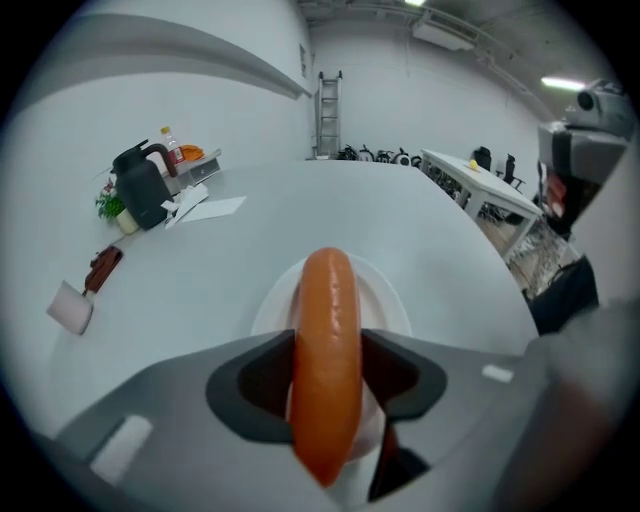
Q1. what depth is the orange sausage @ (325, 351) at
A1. Around 73 mm.

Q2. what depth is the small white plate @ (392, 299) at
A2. Around 135 mm.

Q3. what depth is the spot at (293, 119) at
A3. Around 1558 mm.

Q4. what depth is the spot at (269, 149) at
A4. Around 1186 mm.

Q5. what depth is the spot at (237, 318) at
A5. Around 128 mm.

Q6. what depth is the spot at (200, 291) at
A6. Around 149 mm.

